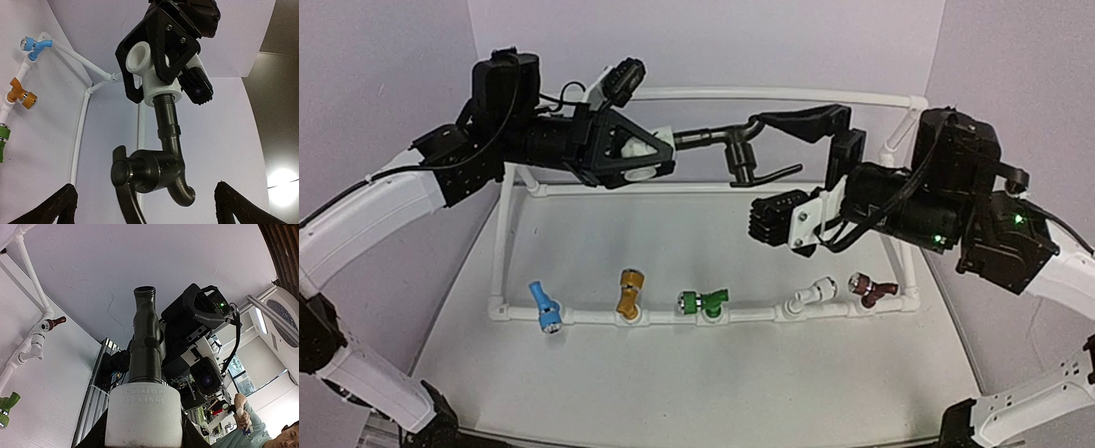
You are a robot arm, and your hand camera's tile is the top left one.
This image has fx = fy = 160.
From the viewpoint of this photo, the lever at [123, 186] is 3.4 inches away.
The z-distance from the camera to point [20, 154] is 15.0 inches.
Taking depth into account, the lever at [123, 186] and point [20, 154] are 19.1 inches apart.
